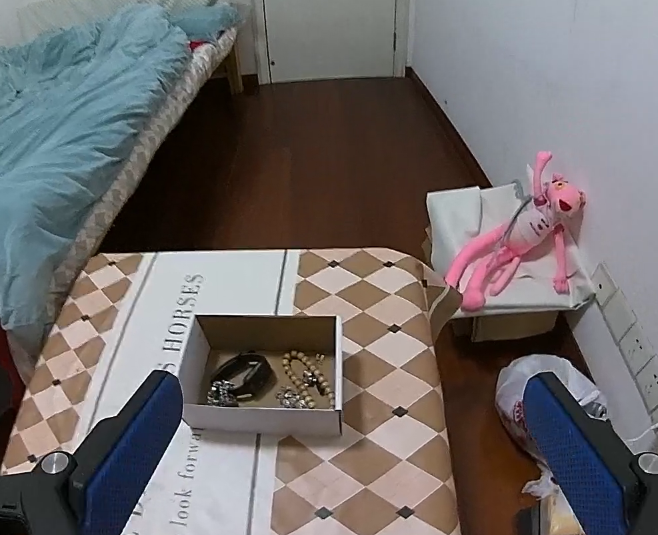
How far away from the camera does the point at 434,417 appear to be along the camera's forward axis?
439 millimetres

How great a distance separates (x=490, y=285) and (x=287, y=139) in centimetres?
128.5

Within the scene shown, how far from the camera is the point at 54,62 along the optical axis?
1.479 metres

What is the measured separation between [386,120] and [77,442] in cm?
193.7

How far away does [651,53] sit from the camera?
1.644 ft

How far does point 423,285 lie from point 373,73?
2225mm

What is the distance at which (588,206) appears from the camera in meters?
0.806

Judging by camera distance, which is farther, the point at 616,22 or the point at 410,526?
the point at 616,22

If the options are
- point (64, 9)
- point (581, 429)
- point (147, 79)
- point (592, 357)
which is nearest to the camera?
point (581, 429)

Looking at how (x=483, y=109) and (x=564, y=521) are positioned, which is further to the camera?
(x=483, y=109)

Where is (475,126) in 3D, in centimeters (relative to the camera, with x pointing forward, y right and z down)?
(146.5, 56.8, -55.0)

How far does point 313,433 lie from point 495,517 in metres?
0.567

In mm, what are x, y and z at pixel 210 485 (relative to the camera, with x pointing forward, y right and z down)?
(391, -132, 238)

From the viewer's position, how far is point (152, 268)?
634 millimetres

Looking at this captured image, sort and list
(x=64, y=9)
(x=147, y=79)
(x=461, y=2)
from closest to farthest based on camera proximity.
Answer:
(x=147, y=79), (x=461, y=2), (x=64, y=9)

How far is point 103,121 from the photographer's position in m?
0.832

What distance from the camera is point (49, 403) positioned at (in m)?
0.453

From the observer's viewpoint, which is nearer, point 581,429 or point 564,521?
point 581,429

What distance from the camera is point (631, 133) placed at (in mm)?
615

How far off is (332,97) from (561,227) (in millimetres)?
1685

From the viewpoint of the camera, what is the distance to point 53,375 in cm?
48.6

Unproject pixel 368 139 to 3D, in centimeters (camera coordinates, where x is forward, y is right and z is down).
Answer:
(182.4, 17.8, -58.7)

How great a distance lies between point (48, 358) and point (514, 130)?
4.301 ft
